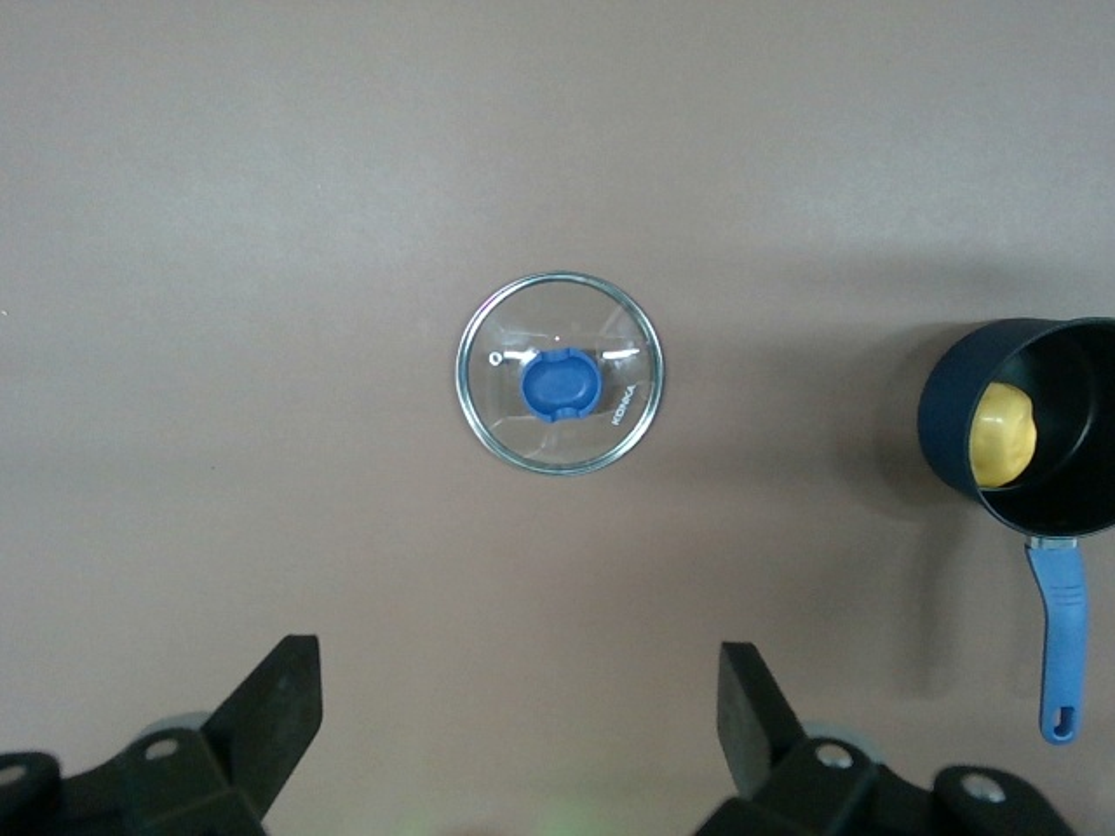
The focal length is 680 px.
The lid — how wide is it in reality? 17.3 cm
